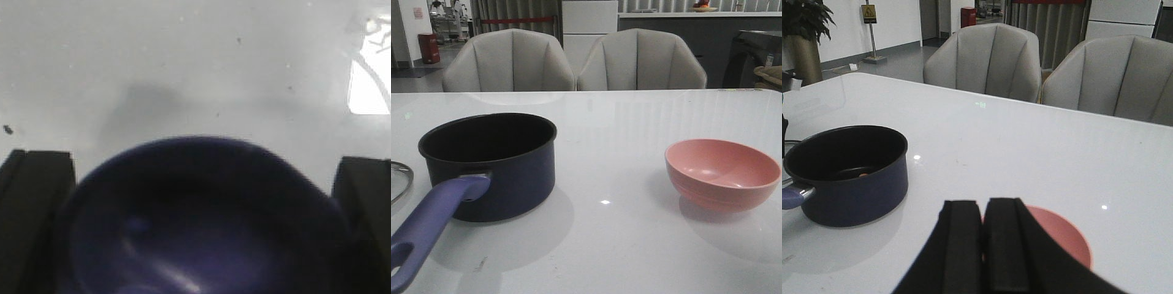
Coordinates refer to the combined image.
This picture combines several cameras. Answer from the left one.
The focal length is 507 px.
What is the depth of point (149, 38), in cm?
14.7
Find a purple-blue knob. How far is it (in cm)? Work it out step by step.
Position in the image: (202, 245)
Edge pixels: (59, 242), (345, 242)
Size in pixels = 345 − 59 = 286 px
Actual size ≈ 5.2 cm
Depth = focal length × actual size ÷ size in pixels = 507 × 5.2 ÷ 286 = 9.2 cm
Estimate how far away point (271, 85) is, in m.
0.152
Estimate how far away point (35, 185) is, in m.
0.094
